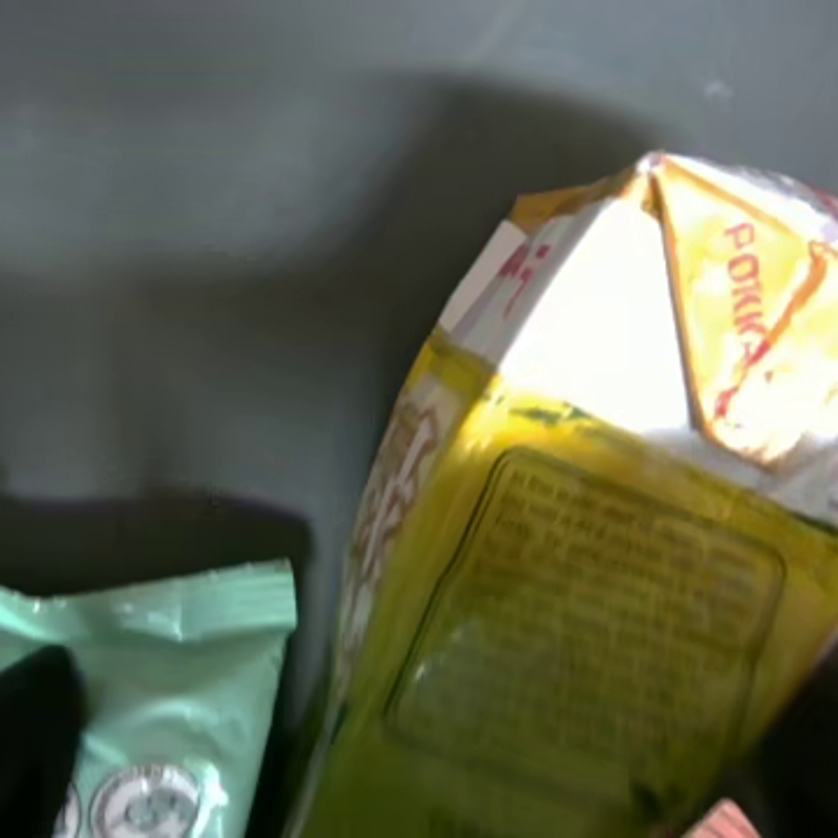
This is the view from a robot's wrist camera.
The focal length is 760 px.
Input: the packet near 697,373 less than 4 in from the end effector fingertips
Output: yes
